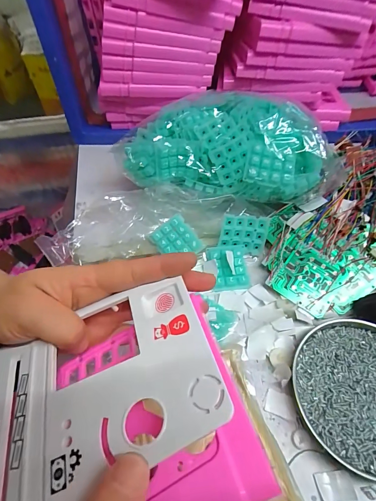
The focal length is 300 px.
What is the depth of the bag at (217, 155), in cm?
38.9
